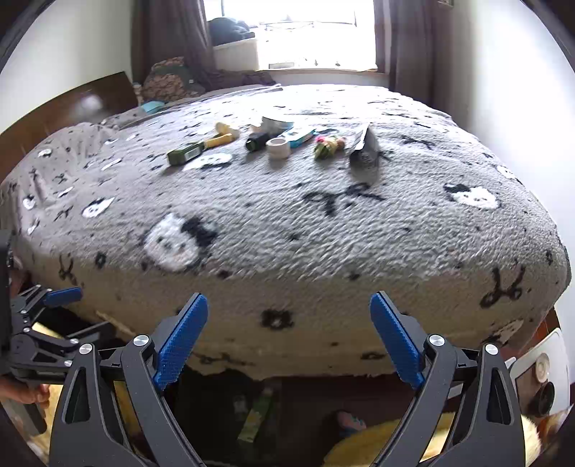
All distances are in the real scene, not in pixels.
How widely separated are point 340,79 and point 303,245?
1753 mm

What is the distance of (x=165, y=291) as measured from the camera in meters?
0.20

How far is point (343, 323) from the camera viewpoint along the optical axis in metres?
0.17

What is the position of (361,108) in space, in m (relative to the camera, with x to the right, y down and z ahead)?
(0.225, -0.384, 0.561)

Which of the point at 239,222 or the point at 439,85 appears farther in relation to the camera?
the point at 439,85

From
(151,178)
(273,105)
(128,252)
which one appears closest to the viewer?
(128,252)

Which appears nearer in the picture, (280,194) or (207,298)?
(207,298)

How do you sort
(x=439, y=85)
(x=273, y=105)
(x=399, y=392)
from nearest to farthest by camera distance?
1. (x=399, y=392)
2. (x=273, y=105)
3. (x=439, y=85)

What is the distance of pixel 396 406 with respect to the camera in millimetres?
420

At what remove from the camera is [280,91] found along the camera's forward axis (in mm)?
914

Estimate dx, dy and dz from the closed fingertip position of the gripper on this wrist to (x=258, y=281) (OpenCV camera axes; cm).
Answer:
(-2.5, 0.1, 5.5)

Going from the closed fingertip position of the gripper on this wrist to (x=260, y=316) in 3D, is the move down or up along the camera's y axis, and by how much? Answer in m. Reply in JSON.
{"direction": "down", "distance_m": 0.033}

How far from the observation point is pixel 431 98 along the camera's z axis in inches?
47.43

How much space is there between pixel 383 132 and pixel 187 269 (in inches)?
17.44

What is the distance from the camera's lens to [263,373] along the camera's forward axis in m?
0.27

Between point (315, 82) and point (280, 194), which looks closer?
point (280, 194)

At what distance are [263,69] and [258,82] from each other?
0.22 meters

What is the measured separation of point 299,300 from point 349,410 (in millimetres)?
517

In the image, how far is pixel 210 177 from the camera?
0.31 metres

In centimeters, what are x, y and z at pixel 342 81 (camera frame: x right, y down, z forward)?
(43.5, -121.1, 138.0)

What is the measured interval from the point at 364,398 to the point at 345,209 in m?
0.55

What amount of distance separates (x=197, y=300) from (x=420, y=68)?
191.1cm

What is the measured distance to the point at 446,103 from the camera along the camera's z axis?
3.892 ft

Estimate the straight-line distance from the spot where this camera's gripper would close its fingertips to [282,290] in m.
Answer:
0.05

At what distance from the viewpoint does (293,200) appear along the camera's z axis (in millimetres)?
233

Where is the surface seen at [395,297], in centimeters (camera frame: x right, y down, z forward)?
(8.9, 5.1, 16.1)

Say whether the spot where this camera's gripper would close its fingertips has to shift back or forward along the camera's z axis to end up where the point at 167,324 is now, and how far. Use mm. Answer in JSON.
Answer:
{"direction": "back", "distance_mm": 50}
